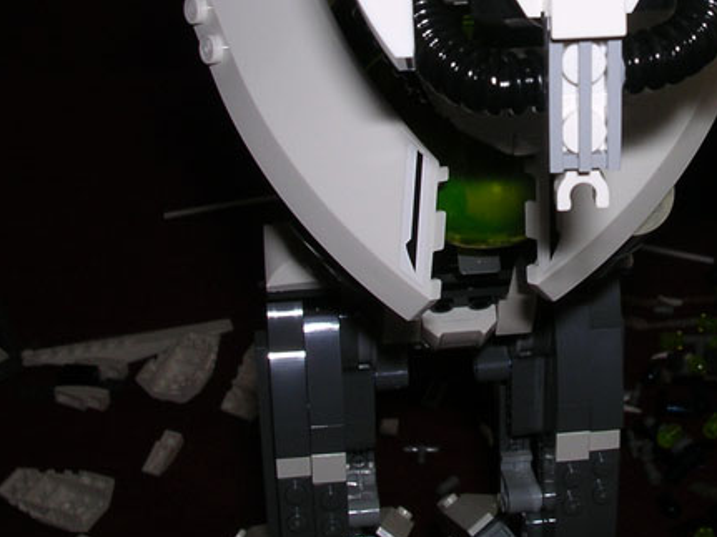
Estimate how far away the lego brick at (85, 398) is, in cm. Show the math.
Edges: (54, 396), (110, 400)
Real size: about 2.4 cm
Size in pixels = sqrt((110 - 54)^2 + (400 - 396)^2) = 56 px
Focal length: about 1460 px
Depth = focal length * real size / size in pixels = 1460 * 2.4 / 56 = 62.6 cm
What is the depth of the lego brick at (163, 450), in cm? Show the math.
Edges: (176, 431), (151, 476)
Real size: about 2.1 cm
Size in pixels = sqrt((176 - 151)^2 + (476 - 431)^2) = 51 px
Depth = focal length * real size / size in pixels = 1460 * 2.1 / 51 = 60.1 cm
